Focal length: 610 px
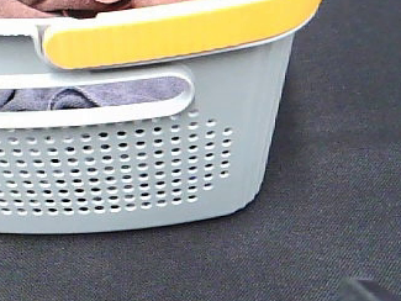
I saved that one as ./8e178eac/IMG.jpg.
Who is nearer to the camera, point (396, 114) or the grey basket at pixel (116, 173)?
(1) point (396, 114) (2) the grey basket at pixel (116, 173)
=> 2
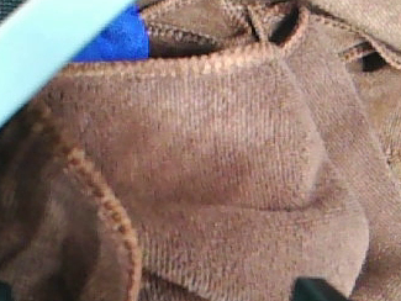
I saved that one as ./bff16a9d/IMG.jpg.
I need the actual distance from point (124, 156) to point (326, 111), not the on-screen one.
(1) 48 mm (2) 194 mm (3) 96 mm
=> 3
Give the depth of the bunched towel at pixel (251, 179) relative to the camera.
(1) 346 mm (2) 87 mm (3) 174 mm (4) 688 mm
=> 3
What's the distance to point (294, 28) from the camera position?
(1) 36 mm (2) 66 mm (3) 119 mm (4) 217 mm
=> 4
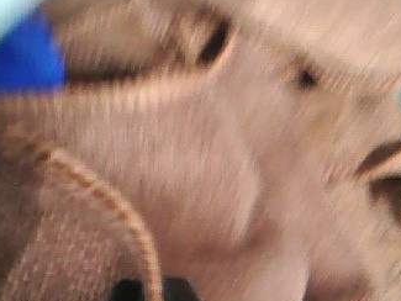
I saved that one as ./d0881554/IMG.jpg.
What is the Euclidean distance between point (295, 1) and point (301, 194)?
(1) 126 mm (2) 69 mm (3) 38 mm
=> 2
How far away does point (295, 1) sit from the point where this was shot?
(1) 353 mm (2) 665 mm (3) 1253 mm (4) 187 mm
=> 4
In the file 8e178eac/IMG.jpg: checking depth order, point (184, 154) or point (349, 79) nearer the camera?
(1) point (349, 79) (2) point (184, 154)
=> 2
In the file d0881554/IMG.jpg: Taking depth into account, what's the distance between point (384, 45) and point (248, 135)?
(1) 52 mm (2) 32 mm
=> 1
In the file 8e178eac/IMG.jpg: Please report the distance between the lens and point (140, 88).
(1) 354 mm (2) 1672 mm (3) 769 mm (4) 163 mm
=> 1
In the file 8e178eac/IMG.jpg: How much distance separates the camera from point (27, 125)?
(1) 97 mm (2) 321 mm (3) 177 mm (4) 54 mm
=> 2
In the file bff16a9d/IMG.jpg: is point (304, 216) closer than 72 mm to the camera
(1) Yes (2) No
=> 2
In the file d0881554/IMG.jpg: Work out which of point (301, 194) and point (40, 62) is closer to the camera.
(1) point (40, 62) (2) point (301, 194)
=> 1
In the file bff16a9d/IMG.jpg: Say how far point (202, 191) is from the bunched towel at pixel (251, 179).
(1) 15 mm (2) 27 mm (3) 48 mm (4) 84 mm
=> 1
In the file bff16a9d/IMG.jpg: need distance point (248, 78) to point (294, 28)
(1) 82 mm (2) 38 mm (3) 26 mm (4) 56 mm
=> 4
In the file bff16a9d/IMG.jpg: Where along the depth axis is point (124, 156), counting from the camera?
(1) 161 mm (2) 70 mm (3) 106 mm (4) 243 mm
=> 1
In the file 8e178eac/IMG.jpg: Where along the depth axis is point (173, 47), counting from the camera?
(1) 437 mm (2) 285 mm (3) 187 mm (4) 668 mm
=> 2
